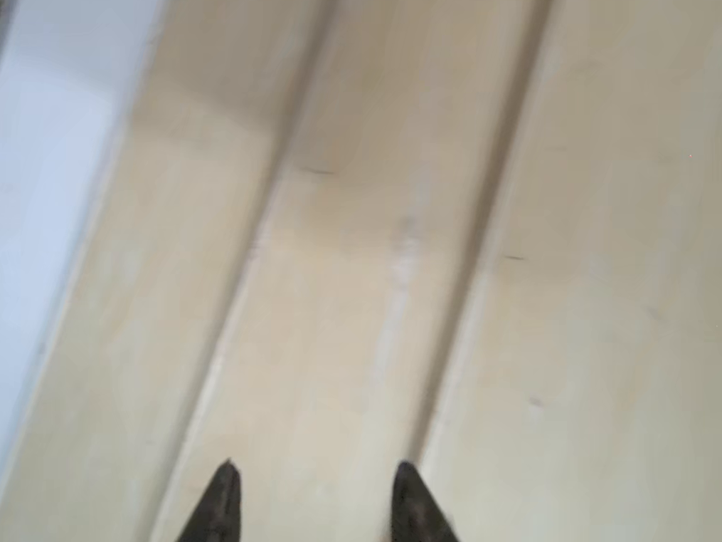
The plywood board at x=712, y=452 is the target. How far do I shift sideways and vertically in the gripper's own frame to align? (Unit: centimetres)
14.0 centimetres right and 5.8 centimetres down.
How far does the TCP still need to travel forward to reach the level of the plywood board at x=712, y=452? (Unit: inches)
2.1 inches.
